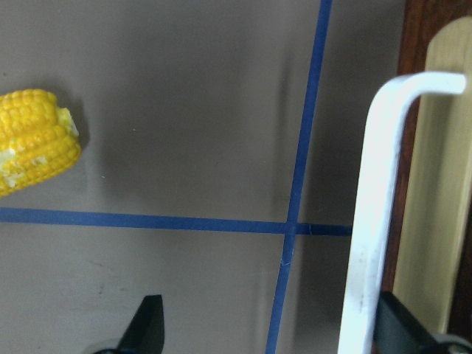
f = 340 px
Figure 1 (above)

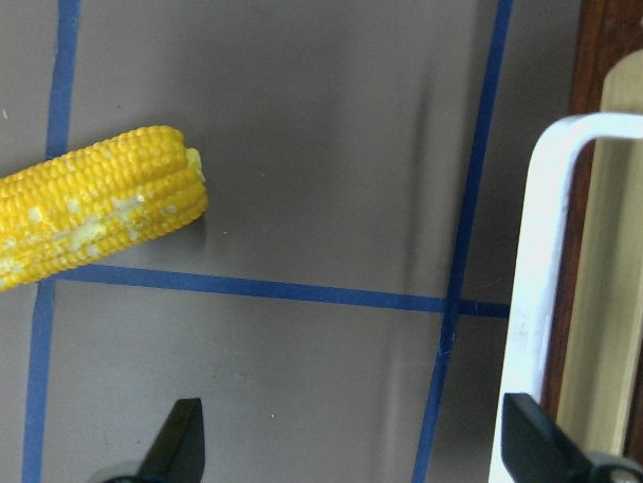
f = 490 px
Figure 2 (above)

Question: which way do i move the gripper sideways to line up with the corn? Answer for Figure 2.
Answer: Left

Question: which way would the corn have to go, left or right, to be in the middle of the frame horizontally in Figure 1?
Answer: Right

